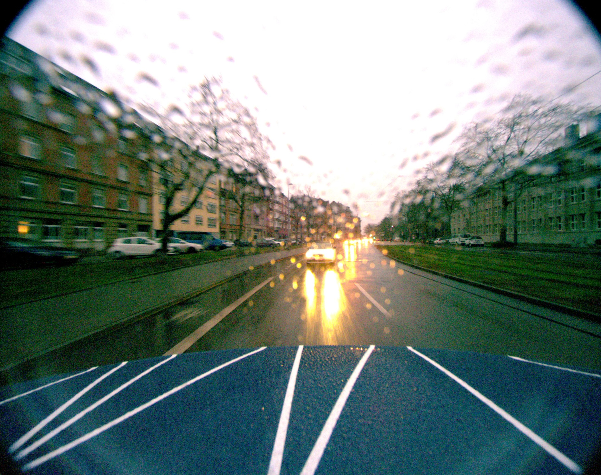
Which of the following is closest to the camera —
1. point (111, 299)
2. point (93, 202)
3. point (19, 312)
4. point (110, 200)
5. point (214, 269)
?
point (19, 312)

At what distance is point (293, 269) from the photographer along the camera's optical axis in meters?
12.0

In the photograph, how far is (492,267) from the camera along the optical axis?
9.47 meters

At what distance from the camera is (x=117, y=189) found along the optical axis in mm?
23592

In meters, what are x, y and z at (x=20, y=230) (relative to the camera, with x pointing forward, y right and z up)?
(16.86, -22.48, 0.73)

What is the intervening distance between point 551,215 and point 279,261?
4049cm

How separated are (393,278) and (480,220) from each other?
2232 inches

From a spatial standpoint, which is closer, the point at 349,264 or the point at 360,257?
the point at 349,264

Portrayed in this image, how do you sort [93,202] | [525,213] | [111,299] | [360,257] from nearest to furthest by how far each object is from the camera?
[111,299], [360,257], [93,202], [525,213]

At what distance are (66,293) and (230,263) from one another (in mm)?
7768

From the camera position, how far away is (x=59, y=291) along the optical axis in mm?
6128

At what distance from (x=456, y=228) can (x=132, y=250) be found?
74148mm

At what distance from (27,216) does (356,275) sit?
26319mm

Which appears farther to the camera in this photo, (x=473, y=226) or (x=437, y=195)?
(x=473, y=226)

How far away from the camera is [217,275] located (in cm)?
959

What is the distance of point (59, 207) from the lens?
19050mm

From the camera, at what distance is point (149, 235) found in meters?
27.4

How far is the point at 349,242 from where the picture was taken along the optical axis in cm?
4952

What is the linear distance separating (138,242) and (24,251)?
5.44 meters

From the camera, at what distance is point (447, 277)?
305 inches

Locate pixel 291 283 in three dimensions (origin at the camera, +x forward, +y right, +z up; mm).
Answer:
(8342, -406, -1719)

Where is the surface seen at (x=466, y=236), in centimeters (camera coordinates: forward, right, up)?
(3443, 2686, 49)

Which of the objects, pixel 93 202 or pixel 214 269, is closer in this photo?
pixel 214 269
